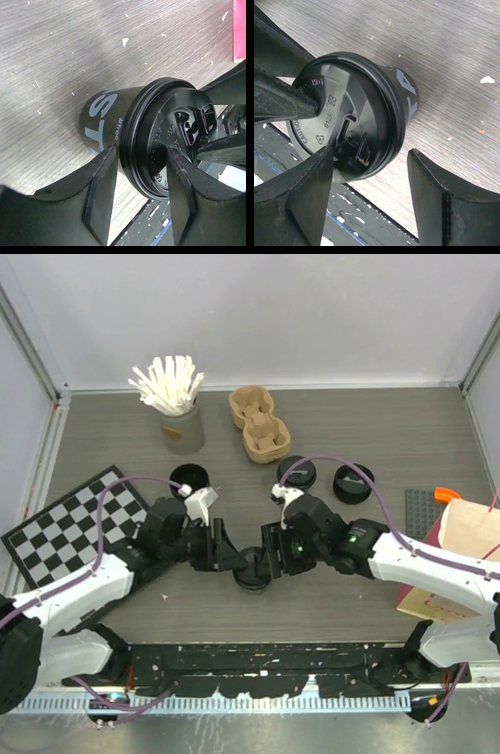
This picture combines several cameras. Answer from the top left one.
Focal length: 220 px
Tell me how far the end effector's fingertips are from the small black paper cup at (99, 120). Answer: Around 0.049 m
